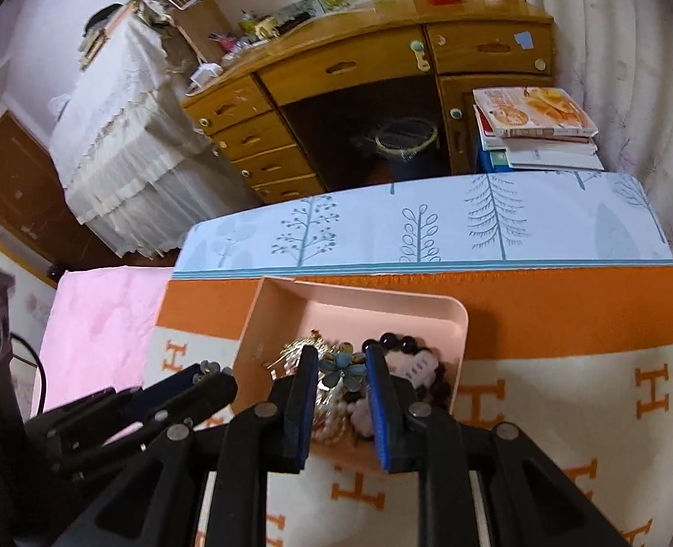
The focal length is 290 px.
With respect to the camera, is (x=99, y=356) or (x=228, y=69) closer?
(x=99, y=356)

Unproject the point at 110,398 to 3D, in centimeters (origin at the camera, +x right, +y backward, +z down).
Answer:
(-13.0, -11.7, 7.0)

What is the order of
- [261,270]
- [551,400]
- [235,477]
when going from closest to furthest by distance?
[235,477], [551,400], [261,270]

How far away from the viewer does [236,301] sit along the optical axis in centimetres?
32.7

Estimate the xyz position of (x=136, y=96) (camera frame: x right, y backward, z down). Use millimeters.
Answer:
(-787, -780, -696)

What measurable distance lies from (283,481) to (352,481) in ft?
0.215

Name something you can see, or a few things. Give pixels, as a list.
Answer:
- blue flower brooch (340,369)
- black bead bracelet (397,343)
- pink tray (459,330)

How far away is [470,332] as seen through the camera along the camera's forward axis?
213mm

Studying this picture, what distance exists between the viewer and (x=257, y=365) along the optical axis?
24.7 centimetres

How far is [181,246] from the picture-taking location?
4.976 feet

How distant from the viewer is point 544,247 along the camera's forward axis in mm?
218

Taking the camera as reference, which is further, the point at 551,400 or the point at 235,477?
the point at 551,400

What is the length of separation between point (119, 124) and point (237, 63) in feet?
1.948

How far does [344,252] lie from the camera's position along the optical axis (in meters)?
0.302

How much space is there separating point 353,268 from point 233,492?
25.1 cm

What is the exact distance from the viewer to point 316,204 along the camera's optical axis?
0.353 m

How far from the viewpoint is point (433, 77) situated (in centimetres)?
64.0

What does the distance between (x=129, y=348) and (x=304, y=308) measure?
1.971 feet
